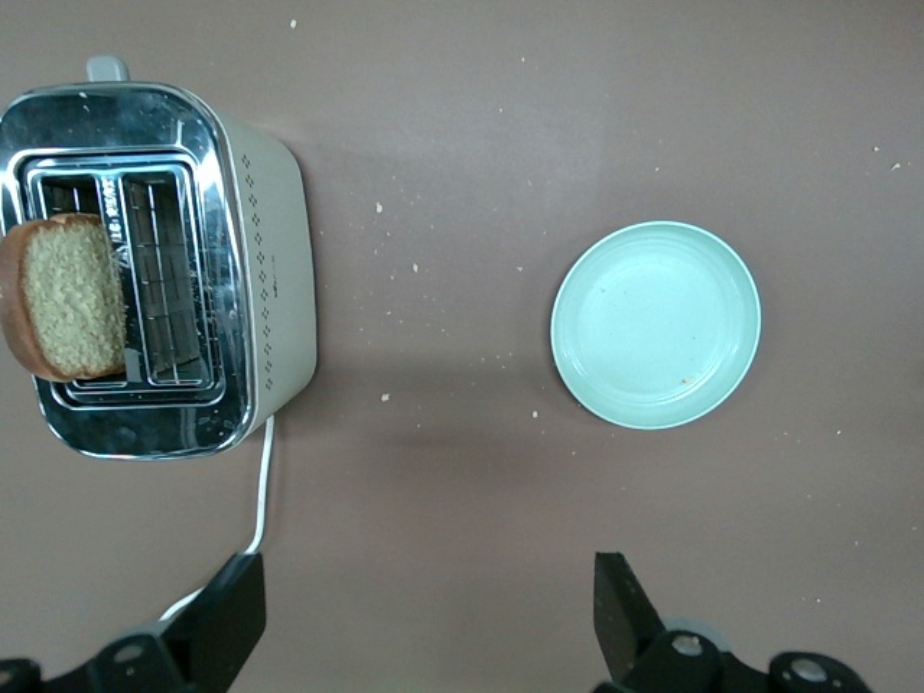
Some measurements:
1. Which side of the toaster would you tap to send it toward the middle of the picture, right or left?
Left.
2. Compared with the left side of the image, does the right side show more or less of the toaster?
Less.
